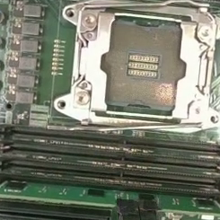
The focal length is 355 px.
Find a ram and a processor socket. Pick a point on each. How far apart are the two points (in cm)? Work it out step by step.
Ram: at (62, 190), depth ≈ 20.3 cm
Processor socket: at (137, 66), depth ≈ 21.4 cm
Offset in the image plane ≈ 8.5 cm
Depth offset = 21.4 - 20.3 = 1.1 cm
Distance = √(offset in the image plane² + depth offset²) = √(8.5² + 1.1²) = 8.6 cm
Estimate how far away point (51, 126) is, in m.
0.218
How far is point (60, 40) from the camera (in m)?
0.216
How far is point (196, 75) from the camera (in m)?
0.214
